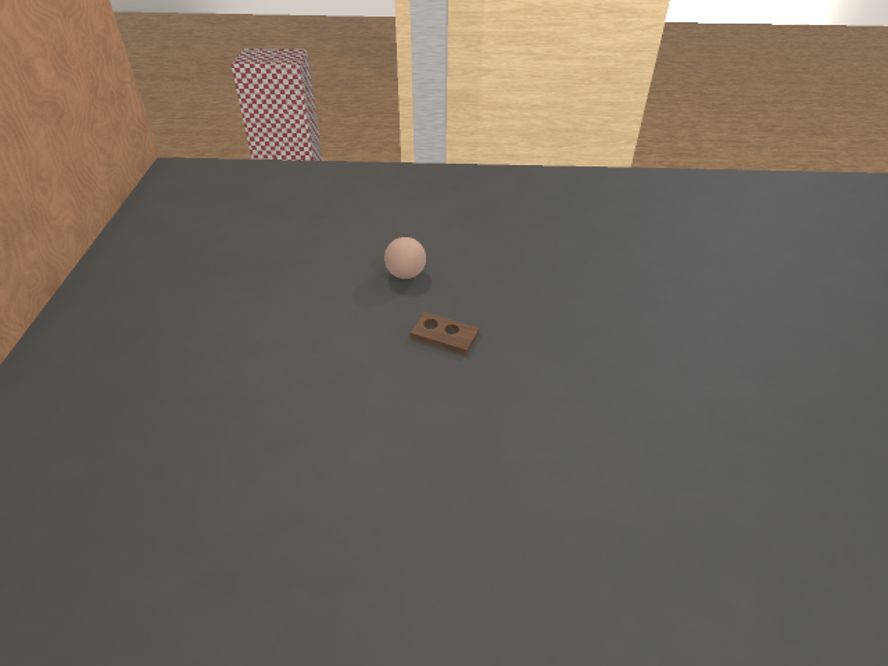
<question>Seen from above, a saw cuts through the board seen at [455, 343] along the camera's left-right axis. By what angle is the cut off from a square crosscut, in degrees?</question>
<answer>68</answer>
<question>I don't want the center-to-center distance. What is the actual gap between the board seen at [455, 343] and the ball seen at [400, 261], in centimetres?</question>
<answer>6.7</answer>
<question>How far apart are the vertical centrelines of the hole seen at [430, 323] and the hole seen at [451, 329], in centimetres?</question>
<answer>2.8</answer>
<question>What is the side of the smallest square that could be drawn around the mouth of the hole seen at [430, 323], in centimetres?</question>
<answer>1.9</answer>
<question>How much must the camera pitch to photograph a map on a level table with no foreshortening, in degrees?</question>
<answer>47</answer>
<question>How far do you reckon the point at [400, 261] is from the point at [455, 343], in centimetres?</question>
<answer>14.5</answer>
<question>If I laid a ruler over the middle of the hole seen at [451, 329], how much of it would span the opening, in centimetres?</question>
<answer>1.8</answer>
